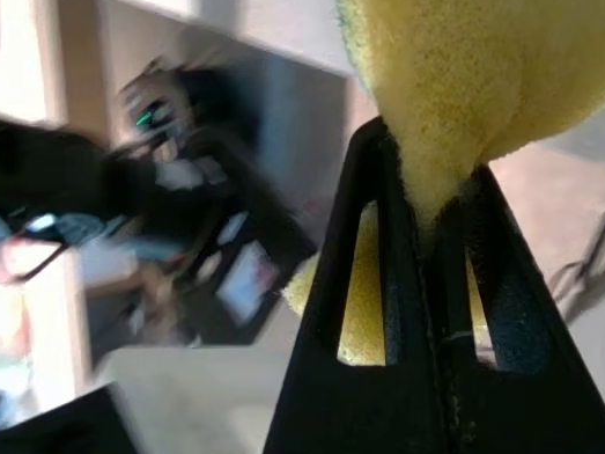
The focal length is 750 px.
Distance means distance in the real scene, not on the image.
distance from point (134, 48) to point (29, 348) is roughly 182 centimetres
Compared with point (52, 339), point (134, 48) is farther from the lens by 163 centimetres.
When point (69, 359) and point (289, 260) are compared by camera distance, the farther is point (69, 359).
